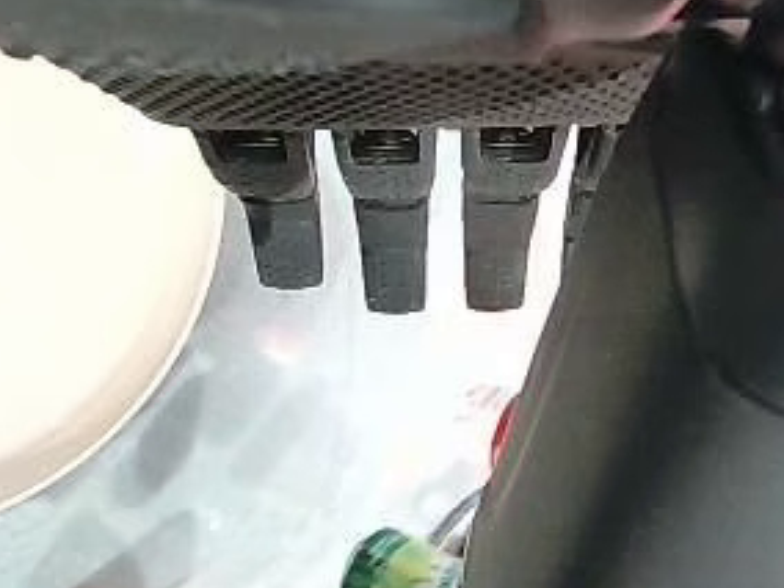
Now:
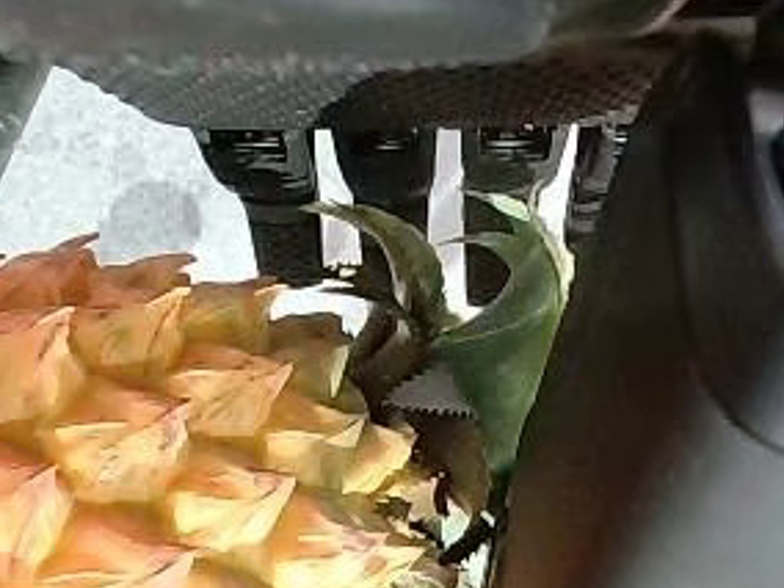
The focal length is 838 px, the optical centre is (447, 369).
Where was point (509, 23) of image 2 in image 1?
on the gripper
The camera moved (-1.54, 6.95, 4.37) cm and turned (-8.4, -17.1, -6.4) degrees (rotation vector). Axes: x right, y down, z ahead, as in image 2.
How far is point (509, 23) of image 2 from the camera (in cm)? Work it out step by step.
Match in image 1: it moves with the camera, so can't triangulate
Depth by eye ≈ 6.2 cm
